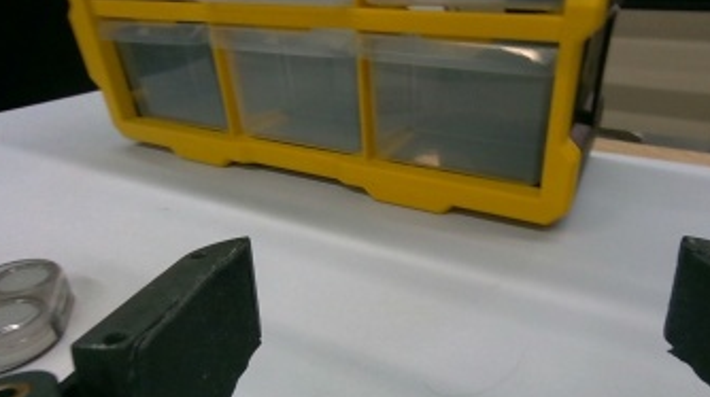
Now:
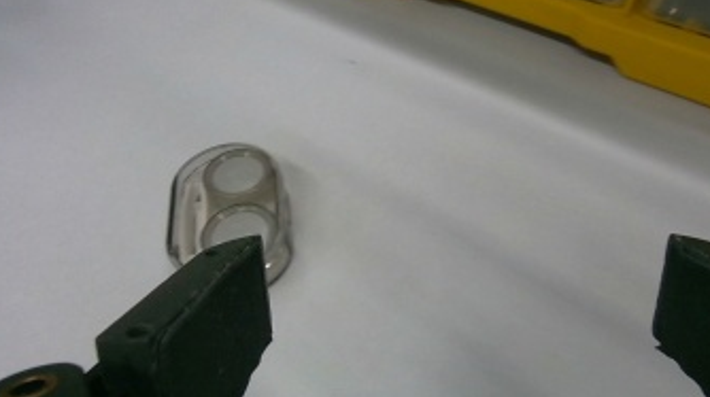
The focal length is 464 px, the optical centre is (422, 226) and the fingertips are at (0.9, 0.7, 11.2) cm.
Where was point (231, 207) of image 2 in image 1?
[6, 300]
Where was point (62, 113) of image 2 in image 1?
out of view
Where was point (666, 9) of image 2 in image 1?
[397, 155]
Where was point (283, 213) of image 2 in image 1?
[57, 304]
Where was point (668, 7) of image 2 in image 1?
[399, 154]
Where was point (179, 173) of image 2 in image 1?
out of view
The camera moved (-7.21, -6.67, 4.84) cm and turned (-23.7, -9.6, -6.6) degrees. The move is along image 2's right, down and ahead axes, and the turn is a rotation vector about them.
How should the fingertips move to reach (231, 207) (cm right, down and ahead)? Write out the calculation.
Same point in image 1: (6, 300)
Lens distortion: small
Without the rotation = (6, 300) rotated by (23.7, 9.6, 6.6) degrees = (122, 67)
Shift in y = 67 - 207 = -140 px
Pixels from centre = 67 - 226 = -159 px
Depth = (focal length * move down - pixels from centre * move ahead) / shift = (464 * (-6.67) - (-159) * 4.84) / (-140) = (-3094.88 - (-769.56)) / (-140) = -2325.32 / (-140) = 16.6 cm
Right of the camera = (x - centre x) * depth / focal length = (231 - 422) * 16.6 / 464 = -6.8 cm
Down from the camera = (y - centre y) * depth / focal length = (207 - 226) * 16.6 / 464 = -0.7 cm
From the fingertips = (right, down, depth) - fingertips = (-6.8, -0.7, 16.6) - (0.9, 0.7, 11.2) = (-7.7, -1.4, 5.4) cm
Would the fingertips close on that exact spot? no
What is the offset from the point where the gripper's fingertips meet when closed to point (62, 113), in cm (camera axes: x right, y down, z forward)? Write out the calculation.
Same point in image 1: out of view, so can't triangulate
Depth ≈ 22.8 cm
Right of the camera ≈ -17.9 cm
Down from the camera ≈ -5.6 cm
From the fingertips = (right, down, depth) - fingertips = (-17.9, -5.6, 22.8) - (0.9, 0.7, 11.2) = (-18.8, -6.3, 11.6) cm
Would the fingertips close on that exact spot? no
